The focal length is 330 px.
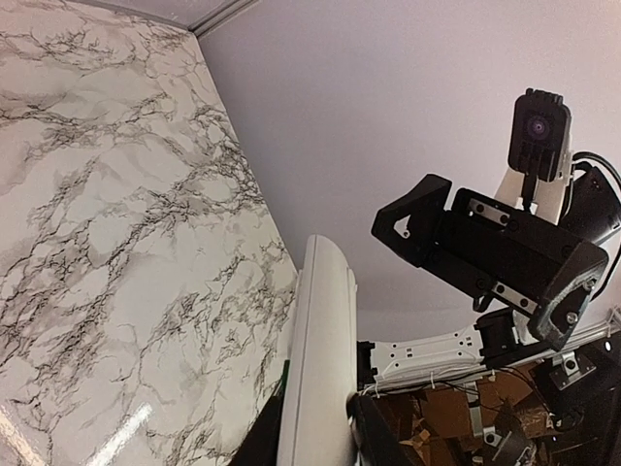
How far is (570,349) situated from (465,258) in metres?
0.731

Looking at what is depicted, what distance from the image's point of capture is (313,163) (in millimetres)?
684

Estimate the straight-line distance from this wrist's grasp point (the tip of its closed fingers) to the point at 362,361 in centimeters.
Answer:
46.5

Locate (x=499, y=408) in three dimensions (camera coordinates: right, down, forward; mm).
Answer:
(539, 497, 777)

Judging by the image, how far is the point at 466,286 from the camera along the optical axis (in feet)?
0.679

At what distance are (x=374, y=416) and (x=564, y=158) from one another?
0.612ft

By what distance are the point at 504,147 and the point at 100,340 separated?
2.374ft

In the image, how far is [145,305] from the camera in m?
0.344

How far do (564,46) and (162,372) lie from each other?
2.903ft

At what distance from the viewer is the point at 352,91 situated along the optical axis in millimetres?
615

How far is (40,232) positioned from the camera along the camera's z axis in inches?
9.59

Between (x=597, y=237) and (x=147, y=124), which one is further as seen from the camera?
(x=147, y=124)

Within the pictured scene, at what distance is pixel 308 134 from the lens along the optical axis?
0.667 metres

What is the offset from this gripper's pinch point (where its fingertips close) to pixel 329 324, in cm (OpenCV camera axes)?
(0.3, -2.7, 0.5)

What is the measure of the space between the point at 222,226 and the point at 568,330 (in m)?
0.494

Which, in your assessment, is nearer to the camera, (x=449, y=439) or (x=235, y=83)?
(x=235, y=83)

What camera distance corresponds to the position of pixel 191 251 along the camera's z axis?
44.5cm

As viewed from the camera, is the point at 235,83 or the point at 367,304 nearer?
the point at 235,83

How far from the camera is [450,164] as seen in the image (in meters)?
0.609

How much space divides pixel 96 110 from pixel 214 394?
1.342 feet

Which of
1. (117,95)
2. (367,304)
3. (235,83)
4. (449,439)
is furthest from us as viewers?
(449,439)

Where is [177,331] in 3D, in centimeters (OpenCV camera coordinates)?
(-17.5, 11.5, 37.6)

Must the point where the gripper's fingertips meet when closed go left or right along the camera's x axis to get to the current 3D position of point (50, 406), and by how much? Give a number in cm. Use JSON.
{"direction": "left", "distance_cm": 23.9}

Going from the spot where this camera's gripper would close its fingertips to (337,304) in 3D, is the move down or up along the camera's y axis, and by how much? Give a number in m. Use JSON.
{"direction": "up", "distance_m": 0.032}

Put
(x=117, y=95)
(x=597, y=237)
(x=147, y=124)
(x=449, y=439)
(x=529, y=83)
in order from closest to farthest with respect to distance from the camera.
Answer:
(x=597, y=237) < (x=117, y=95) < (x=147, y=124) < (x=529, y=83) < (x=449, y=439)

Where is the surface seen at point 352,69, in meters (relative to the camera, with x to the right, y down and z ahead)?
(0.073, -0.344, 0.599)

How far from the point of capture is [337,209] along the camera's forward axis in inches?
27.73
